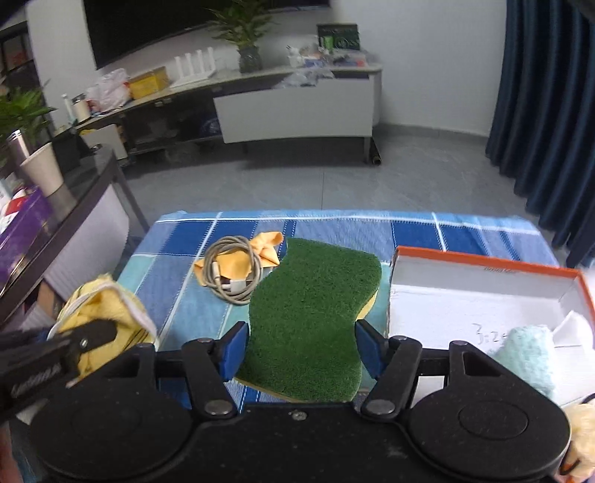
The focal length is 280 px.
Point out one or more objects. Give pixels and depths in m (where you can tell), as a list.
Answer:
- pale blue cloth (527,352): 0.127 m
- orange cloth (266,245): 0.283 m
- orange-rimmed white box (483,293): 0.236 m
- coiled grey cable (232,271)

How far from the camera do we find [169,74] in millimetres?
1165

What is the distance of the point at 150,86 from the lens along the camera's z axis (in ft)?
3.547

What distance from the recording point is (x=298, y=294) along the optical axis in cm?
14.8

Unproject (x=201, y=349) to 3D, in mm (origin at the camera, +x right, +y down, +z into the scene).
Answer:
(-33, 30, 85)

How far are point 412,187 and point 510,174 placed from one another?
612 mm

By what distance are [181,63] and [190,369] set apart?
1617 millimetres

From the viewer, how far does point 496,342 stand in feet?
0.657

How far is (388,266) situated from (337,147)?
1.193 m

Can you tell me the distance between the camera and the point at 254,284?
0.259m

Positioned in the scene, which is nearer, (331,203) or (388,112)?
(331,203)

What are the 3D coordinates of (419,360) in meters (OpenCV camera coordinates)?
(0.038, 0.031, 0.077)

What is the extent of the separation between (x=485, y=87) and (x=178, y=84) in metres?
1.647

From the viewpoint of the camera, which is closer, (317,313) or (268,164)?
(317,313)

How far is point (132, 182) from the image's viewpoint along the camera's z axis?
1.341 meters

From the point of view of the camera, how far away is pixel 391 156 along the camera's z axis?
4.046ft

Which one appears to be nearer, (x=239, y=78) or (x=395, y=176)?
(x=239, y=78)

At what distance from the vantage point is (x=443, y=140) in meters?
1.361
